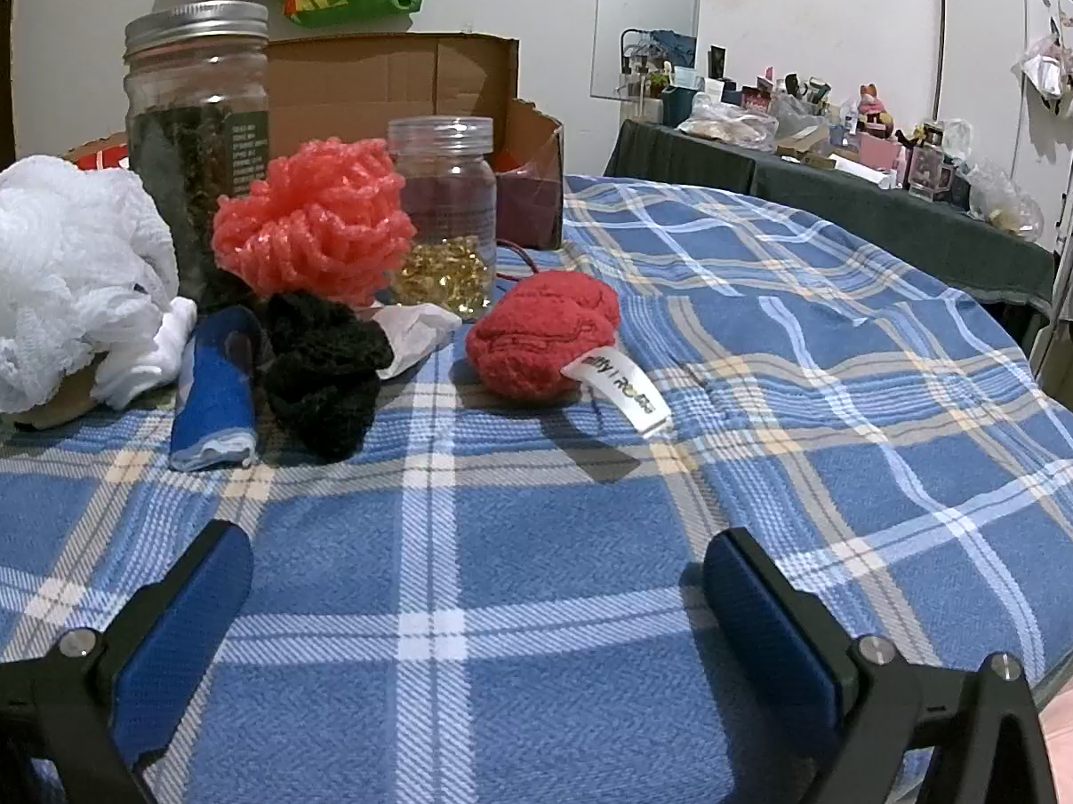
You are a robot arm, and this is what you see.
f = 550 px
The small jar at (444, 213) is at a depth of 197 millimetres.
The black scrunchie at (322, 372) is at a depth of 128 millimetres.
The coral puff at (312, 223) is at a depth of 133 millimetres.
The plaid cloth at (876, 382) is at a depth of 178 millimetres.
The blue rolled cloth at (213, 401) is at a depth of 137 millimetres.
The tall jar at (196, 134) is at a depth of 155 millimetres.
